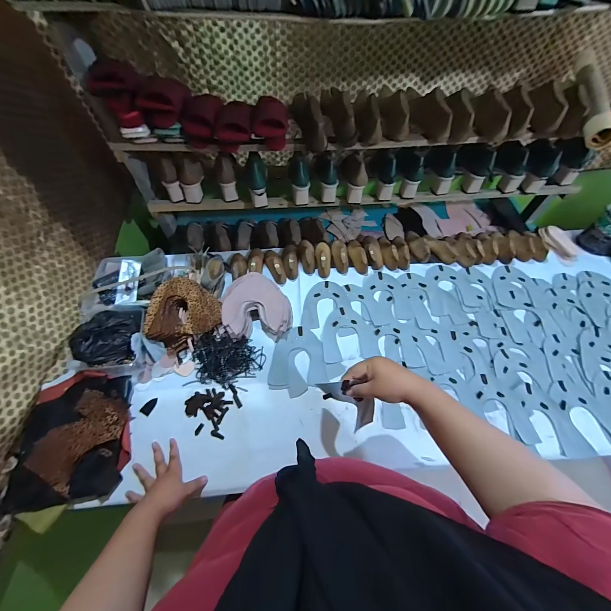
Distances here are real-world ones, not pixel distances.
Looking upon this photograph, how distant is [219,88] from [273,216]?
0.470 meters

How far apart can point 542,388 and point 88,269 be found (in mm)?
1330

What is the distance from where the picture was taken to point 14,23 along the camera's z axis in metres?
0.666

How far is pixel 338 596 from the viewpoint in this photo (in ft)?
0.619

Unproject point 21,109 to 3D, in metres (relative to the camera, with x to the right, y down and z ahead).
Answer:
(-0.697, -0.481, 0.679)

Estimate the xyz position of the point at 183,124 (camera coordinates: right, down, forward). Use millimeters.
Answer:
(-307, -454, 694)

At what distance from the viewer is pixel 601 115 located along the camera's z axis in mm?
686

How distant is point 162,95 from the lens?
2.114ft

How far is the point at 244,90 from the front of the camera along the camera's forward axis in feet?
3.112

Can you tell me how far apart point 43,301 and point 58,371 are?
0.193m

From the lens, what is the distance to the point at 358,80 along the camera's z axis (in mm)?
944

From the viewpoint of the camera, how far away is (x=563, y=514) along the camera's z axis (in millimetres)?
265

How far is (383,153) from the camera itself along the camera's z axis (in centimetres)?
90.1

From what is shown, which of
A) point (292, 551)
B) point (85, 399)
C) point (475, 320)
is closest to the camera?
point (292, 551)

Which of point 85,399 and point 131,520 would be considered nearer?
point 131,520

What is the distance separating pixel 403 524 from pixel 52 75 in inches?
49.40

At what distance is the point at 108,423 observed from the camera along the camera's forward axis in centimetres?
62.5

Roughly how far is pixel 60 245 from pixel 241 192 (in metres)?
0.535

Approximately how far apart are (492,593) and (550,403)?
0.714 m

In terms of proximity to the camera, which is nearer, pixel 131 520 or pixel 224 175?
pixel 131 520

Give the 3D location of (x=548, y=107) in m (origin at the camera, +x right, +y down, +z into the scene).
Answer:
(0.664, -0.540, 0.756)

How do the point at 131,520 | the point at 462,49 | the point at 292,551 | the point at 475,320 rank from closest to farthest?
the point at 292,551
the point at 131,520
the point at 475,320
the point at 462,49
